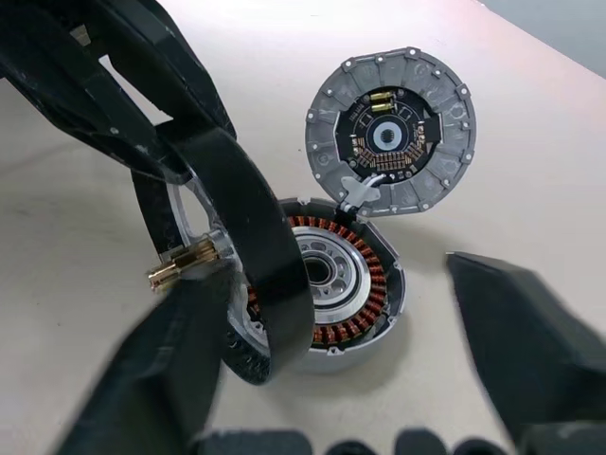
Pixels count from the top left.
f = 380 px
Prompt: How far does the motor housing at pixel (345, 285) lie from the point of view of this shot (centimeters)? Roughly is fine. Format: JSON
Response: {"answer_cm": 18}

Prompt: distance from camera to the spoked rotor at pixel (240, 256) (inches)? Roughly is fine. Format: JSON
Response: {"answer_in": 3}

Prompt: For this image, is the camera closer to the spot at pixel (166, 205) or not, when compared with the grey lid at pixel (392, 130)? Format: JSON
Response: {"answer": true}

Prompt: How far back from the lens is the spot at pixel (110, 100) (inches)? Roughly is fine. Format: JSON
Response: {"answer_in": 3}

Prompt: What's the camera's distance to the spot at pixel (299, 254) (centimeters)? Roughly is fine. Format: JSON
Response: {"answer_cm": 9}

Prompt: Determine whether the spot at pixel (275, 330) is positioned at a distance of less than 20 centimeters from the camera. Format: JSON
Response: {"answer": true}

